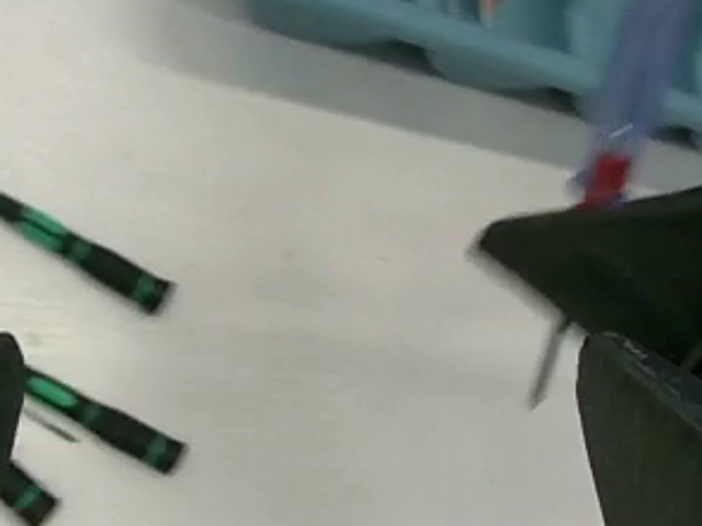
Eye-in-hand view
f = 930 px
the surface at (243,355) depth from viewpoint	48.2 cm
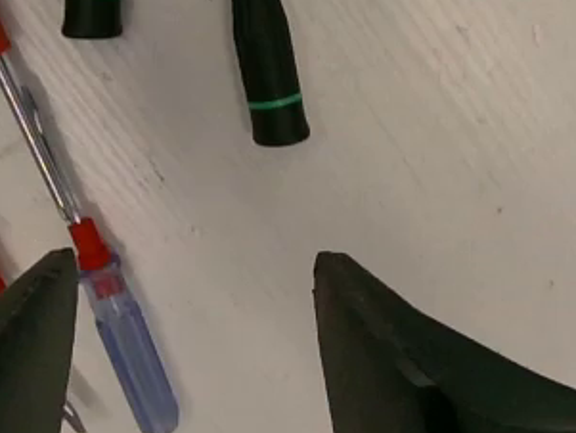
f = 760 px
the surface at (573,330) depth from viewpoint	27.1 cm
